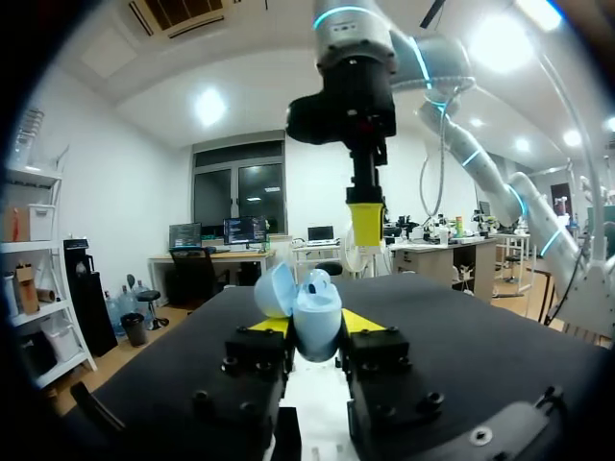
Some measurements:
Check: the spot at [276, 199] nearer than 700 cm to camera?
Yes.

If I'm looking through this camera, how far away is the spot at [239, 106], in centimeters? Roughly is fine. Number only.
197

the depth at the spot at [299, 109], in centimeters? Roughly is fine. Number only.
17

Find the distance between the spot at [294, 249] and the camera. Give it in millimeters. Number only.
2198

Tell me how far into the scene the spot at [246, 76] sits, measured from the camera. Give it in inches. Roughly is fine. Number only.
58

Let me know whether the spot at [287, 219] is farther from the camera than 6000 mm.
No.

